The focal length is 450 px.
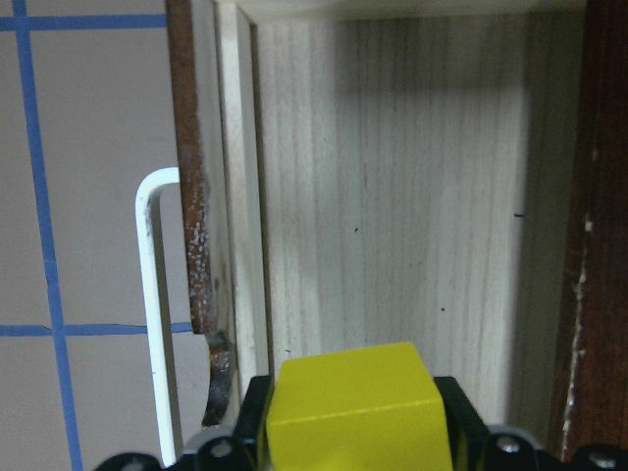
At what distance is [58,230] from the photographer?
0.367 m

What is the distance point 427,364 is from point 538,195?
0.364ft

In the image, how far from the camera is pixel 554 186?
240 millimetres

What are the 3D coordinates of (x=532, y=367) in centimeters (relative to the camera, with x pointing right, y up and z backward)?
(12.3, -7.4, -25.9)

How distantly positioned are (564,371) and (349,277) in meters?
0.113

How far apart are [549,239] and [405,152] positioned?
9.2cm

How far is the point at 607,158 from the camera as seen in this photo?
0.152m

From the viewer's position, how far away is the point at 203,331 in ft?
0.596

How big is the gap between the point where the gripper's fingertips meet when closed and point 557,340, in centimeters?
8.3

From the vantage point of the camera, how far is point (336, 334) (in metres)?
0.256

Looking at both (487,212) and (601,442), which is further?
(487,212)

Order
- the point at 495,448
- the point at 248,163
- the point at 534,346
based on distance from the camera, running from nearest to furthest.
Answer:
the point at 495,448
the point at 248,163
the point at 534,346

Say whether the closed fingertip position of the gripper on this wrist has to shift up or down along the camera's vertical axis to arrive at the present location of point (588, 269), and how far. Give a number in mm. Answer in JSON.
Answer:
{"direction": "up", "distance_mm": 46}

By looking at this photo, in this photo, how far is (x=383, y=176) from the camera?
23.9cm

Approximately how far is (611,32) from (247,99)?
14.3 cm

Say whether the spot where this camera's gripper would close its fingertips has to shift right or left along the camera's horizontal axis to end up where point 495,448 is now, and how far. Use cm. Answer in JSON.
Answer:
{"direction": "right", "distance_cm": 3.1}

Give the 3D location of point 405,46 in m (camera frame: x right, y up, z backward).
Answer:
(0.044, 0.095, -0.227)

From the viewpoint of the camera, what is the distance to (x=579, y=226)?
16.0 cm

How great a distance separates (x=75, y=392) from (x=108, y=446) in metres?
0.058

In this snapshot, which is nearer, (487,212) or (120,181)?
(487,212)

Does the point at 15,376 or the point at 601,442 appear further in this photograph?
the point at 15,376

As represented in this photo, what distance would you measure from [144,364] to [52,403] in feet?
0.298

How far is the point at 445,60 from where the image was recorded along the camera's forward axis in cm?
22.8

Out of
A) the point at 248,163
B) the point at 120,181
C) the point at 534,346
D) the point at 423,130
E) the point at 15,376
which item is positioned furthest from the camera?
the point at 15,376

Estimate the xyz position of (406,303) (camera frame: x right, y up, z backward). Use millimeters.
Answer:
(50, -37, -253)

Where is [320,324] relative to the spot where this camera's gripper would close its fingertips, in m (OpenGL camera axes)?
(-0.010, 0.009, -0.095)

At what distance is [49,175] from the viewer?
1.176 feet
